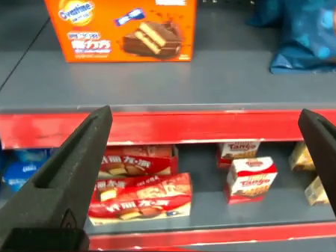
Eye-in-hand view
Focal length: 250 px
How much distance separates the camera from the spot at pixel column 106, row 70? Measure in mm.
359

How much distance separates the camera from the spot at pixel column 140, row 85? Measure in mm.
334

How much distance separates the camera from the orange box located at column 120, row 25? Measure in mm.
332

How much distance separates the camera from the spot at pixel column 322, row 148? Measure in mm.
98

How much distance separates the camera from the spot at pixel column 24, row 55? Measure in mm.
379

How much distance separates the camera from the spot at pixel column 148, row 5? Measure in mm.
315

